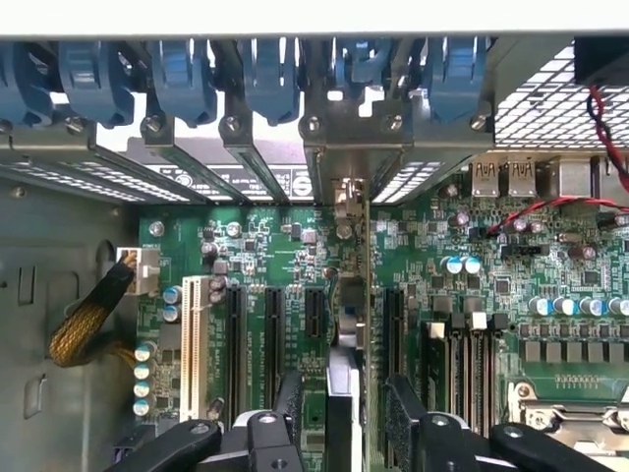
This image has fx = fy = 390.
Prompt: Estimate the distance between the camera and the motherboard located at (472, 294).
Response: Approximately 8.0 in.

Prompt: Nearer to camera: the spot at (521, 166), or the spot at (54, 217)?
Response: The spot at (54, 217).

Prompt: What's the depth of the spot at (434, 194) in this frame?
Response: Approximately 8.0 in.

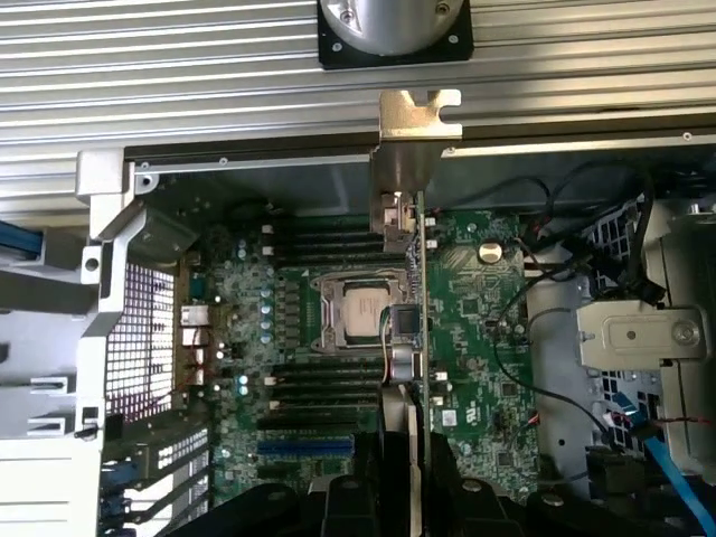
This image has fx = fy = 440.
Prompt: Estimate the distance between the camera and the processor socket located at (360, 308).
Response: Approximately 15.5 in.

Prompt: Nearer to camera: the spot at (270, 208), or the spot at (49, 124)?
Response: The spot at (270, 208).

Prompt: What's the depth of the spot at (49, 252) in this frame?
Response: Approximately 16.1 in.

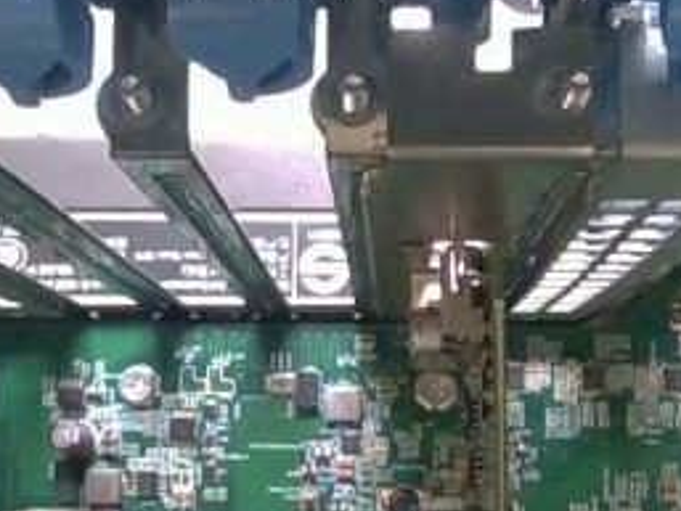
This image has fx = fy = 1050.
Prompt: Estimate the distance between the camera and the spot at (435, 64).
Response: Approximately 3.9 in.

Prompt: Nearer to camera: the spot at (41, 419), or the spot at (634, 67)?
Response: The spot at (634, 67).

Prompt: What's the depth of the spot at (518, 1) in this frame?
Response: Approximately 3.9 in.

